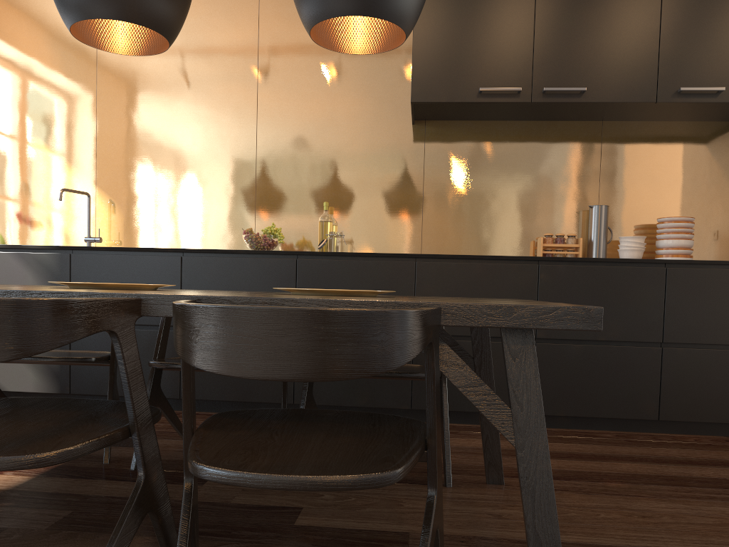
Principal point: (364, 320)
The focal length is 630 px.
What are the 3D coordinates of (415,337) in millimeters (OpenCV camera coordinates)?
(85, 27, 1045)

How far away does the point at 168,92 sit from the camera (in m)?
4.07

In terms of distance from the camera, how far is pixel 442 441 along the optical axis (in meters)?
2.32

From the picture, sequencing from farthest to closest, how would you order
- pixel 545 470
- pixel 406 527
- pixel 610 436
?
pixel 610 436
pixel 406 527
pixel 545 470

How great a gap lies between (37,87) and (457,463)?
366cm

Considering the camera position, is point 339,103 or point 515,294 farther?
point 339,103

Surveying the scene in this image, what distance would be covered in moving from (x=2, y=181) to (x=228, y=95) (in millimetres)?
1633

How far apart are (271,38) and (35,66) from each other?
1584 mm

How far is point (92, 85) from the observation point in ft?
13.5

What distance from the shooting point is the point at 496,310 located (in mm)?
1216

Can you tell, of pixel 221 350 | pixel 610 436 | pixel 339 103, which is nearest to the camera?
pixel 221 350

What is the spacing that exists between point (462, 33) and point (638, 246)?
155cm

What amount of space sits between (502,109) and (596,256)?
3.34 ft

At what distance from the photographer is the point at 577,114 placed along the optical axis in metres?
3.70

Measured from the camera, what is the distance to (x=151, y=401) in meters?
2.43

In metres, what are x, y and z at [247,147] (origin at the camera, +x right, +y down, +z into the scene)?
(-0.75, -1.11, 4.04)

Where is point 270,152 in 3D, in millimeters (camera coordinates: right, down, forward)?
(-599, -1079, 4026)

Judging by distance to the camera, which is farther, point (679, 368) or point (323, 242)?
point (323, 242)

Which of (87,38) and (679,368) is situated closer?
(87,38)

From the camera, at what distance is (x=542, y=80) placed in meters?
3.39

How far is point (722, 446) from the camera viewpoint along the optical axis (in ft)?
9.81

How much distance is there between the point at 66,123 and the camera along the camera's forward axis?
4142mm

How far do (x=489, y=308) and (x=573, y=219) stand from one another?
9.57ft
